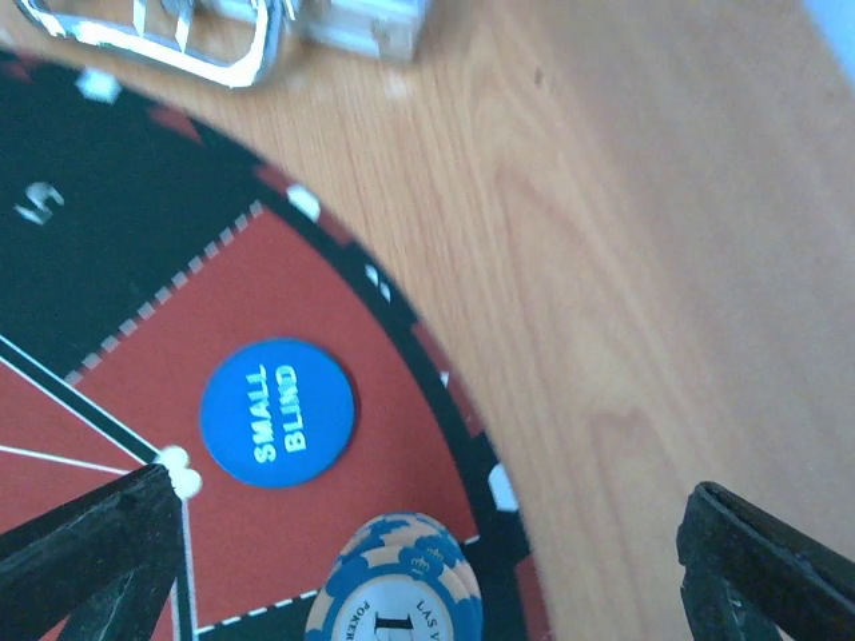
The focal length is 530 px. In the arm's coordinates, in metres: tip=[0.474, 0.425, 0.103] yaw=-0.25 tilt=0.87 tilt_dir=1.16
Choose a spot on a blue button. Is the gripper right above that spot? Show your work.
Blue button: at (277, 403)
Spot straight below the gripper: (397, 506)
Gap right in the image ≈ -0.038 m
Gap up in the image ≈ 0.032 m
Image right, in the arm's axes = (cos(yaw), sin(yaw)) = (cos(-0.25), sin(-0.25)) = (0.969, -0.247)
Image up, in the arm's axes = (-sin(yaw), cos(yaw)) = (0.247, 0.969)
Move = gap right × image right + gap up × image up = -0.038 × (0.969, -0.247) + 0.032 × (0.247, 0.969) = (-0.029, 0.040) m
Target = tip + move = (0.474, 0.425) + (-0.029, 0.040) = (0.445, 0.465) m
Distance to move = √((-0.029)² + 0.040²) = 0.049 m
Lined up (within 0.02 m)? 0.049 ≥ 0.02, so no
